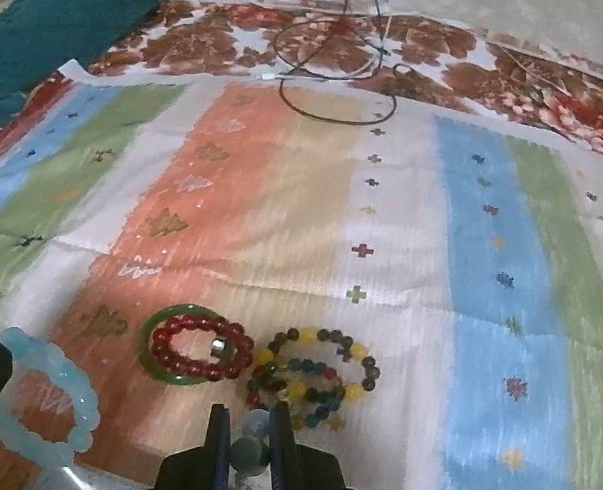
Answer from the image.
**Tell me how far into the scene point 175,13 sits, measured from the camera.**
88.7 centimetres

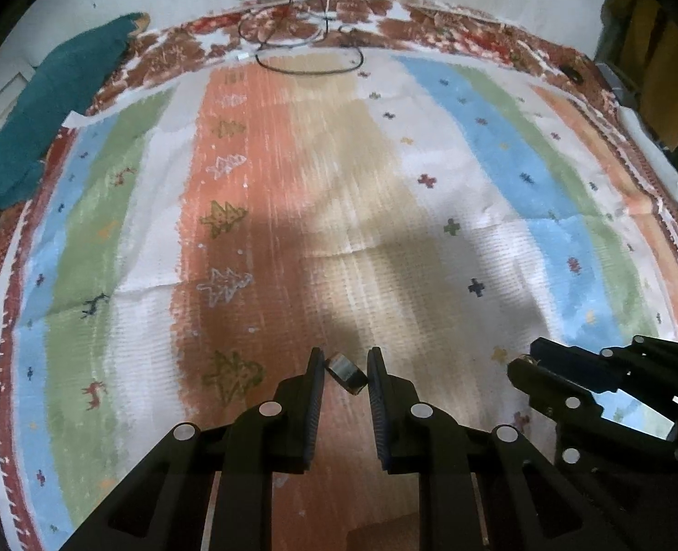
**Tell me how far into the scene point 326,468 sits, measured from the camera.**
14.6 centimetres

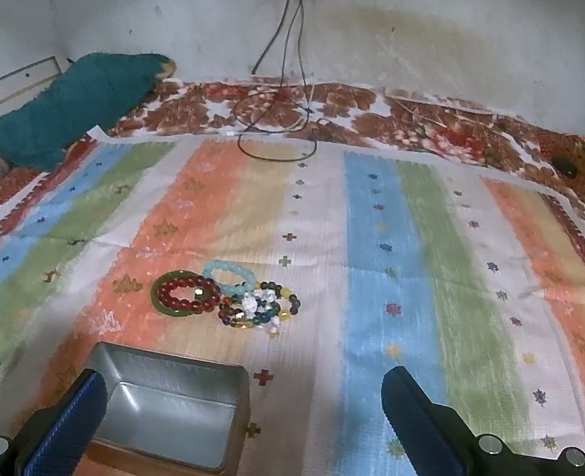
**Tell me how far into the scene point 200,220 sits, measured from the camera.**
53.0 centimetres

